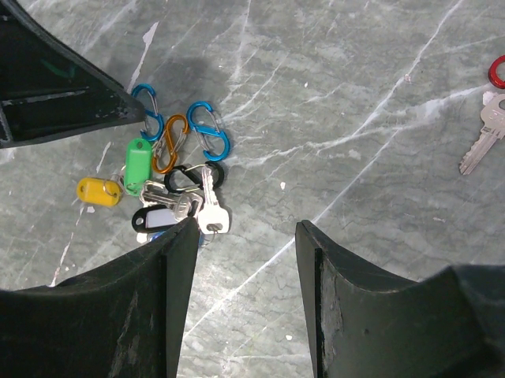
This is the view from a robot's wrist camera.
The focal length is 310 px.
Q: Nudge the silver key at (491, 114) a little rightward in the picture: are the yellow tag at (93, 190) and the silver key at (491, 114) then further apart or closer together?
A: further apart
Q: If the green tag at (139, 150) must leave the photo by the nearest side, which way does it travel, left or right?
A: left
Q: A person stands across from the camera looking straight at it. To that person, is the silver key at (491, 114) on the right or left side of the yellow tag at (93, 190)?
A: left
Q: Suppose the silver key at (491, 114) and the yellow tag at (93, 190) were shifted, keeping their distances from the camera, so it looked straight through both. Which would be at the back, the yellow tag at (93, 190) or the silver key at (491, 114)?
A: the yellow tag
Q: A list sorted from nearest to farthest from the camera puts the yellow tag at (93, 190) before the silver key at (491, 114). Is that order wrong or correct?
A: wrong
